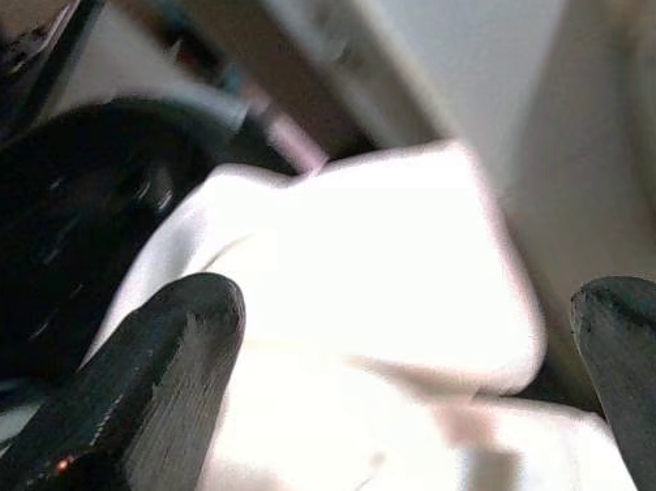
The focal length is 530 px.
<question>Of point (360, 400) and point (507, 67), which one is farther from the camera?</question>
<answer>point (507, 67)</answer>
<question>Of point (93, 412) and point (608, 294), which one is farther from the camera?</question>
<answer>point (608, 294)</answer>
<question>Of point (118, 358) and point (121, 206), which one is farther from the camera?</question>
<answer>point (121, 206)</answer>
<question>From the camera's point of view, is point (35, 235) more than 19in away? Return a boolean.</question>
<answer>False</answer>
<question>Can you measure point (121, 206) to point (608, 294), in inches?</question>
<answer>8.8</answer>
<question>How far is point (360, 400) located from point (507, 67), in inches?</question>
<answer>11.6</answer>
